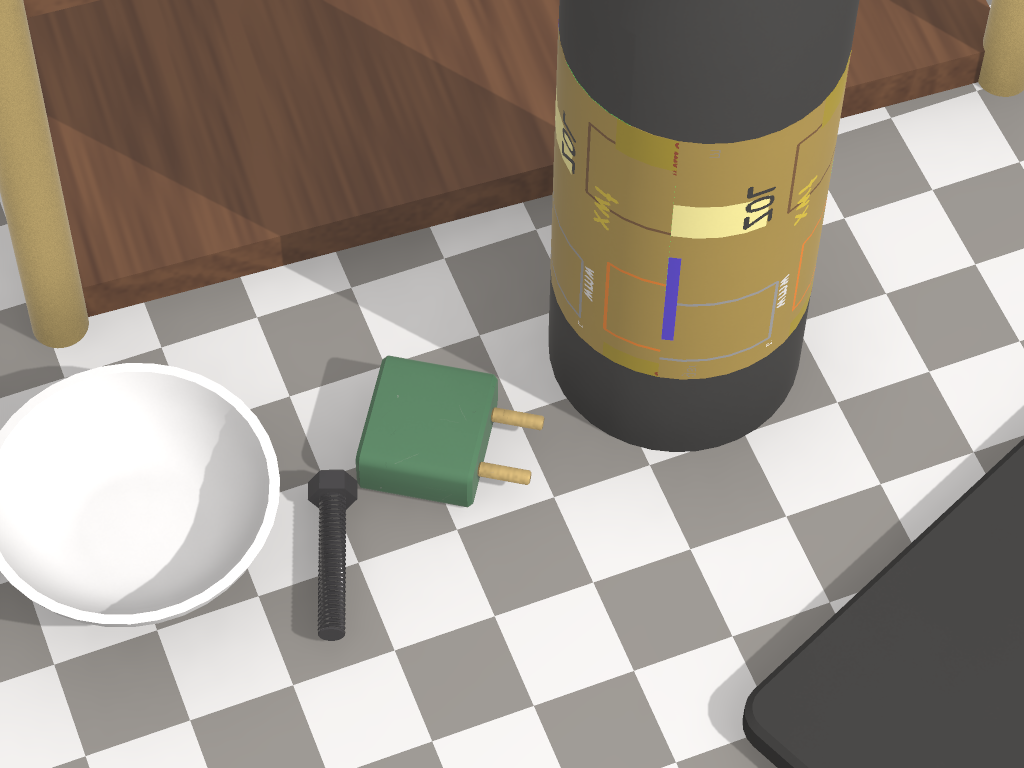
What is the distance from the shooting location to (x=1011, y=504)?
845mm

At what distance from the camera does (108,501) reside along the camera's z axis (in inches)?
33.57

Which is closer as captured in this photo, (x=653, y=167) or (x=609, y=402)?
(x=653, y=167)

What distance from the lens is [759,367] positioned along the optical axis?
0.841 m

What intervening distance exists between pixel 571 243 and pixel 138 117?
17.3 centimetres

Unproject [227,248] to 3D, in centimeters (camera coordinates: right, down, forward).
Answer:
(-8.6, -4.1, 88.7)

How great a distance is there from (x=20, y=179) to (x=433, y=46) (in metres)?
0.168

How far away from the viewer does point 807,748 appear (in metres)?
0.803

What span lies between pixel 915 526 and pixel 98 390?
0.788ft

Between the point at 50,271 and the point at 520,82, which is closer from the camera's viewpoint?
the point at 50,271

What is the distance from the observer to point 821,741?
2.640 ft

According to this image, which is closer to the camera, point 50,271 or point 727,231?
point 727,231

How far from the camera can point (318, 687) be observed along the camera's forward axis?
826 mm

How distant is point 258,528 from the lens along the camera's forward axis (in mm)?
830

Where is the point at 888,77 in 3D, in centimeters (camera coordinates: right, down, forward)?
(11.8, -9.6, 92.4)

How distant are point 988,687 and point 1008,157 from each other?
19.4cm

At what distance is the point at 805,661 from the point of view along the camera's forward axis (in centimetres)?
81.8
